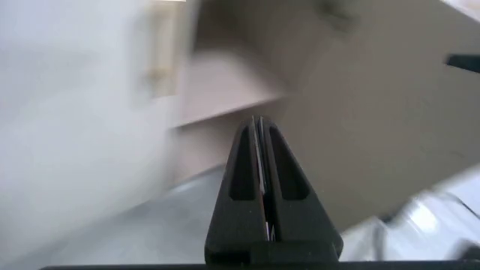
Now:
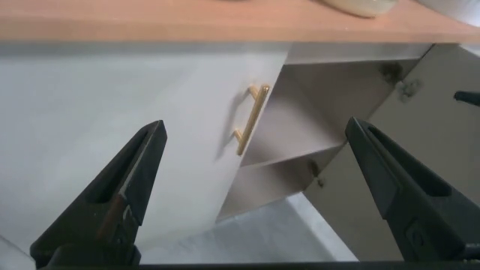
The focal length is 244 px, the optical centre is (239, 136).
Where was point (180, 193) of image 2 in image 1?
[107, 154]
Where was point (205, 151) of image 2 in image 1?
[119, 97]
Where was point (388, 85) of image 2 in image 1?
[322, 20]
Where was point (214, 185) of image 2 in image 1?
[147, 143]
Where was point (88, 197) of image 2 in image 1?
on the gripper
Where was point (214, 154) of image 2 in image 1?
[132, 102]
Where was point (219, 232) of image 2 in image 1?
[175, 199]
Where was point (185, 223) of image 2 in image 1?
[128, 191]
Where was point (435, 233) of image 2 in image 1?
on the gripper
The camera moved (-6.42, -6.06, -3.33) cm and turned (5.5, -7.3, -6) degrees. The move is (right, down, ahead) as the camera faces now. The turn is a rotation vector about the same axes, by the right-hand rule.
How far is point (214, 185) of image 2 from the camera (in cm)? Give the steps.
In image 1: (147, 143)
Lens distortion: small
Corrected for the turn = (147, 143) rotated by (-5.5, 7.3, 6) degrees = (179, 158)
Parallax in x = 179 - 214 = -35 px
Pixels from centre = 179 - 239 = -60 px
Depth = (focal length * move right - pixels from centre * move ahead) / parallax = (244 * (-6.42) - (-60) * (-3.33)) / (-35) = (-1566.48 - 199.8) / (-35) = -1766.28 / (-35) = 50.5 cm
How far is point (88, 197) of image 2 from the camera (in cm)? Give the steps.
In image 1: it moves with the camera, so can't triangulate
Depth: about 7.8 cm
